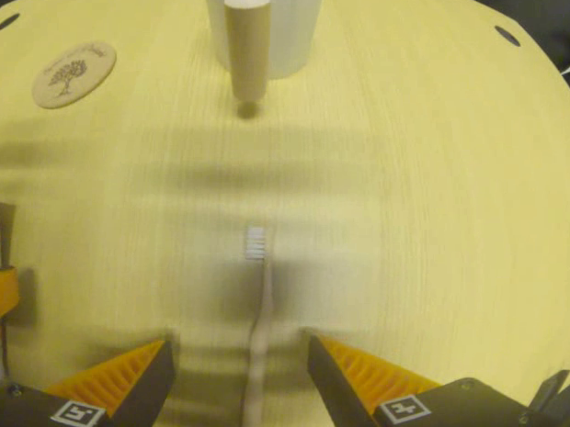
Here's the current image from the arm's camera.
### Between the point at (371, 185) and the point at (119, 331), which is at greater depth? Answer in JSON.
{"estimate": "point at (371, 185)"}

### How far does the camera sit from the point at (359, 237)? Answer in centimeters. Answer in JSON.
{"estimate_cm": 18.8}

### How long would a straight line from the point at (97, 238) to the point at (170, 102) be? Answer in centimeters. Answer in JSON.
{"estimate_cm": 12.7}

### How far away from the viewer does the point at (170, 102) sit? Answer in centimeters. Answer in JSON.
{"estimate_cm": 19.9}

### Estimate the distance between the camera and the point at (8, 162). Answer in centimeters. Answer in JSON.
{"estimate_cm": 16.9}

